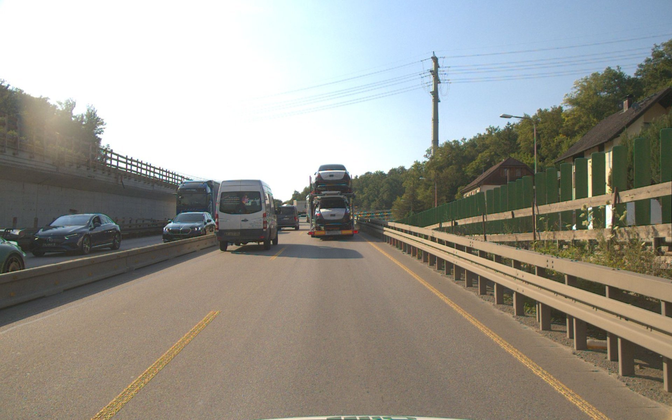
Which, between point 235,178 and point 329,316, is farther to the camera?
point 235,178

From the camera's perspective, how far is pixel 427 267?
14.8 m

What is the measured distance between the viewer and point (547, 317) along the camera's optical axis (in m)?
7.29

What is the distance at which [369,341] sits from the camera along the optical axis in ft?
22.2

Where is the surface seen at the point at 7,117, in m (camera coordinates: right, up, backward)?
(-15.81, 4.04, -26.72)

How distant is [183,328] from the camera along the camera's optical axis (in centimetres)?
732

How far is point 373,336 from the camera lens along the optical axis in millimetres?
6832

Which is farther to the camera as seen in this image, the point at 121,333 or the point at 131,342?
the point at 121,333

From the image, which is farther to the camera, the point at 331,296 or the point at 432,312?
the point at 331,296

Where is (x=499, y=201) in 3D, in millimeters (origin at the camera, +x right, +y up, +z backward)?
(4236, 139, -15169)

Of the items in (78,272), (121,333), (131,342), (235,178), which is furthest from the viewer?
(235,178)

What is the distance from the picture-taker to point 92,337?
6.83 m

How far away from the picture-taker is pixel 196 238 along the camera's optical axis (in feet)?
71.6

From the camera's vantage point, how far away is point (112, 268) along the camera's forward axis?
522 inches

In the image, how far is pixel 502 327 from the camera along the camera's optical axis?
24.4 feet

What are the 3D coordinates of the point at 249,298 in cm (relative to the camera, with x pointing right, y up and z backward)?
(-159, -151, -975)

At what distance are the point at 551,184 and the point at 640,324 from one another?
6445 millimetres

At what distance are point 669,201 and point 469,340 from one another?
3118mm

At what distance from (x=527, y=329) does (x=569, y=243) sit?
13.3 ft

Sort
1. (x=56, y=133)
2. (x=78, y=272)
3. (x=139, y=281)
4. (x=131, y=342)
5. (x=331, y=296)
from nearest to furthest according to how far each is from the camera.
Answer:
(x=131, y=342)
(x=331, y=296)
(x=78, y=272)
(x=139, y=281)
(x=56, y=133)

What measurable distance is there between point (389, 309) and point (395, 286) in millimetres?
2721

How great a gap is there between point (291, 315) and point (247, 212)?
1272cm

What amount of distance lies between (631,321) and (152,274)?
11.2m
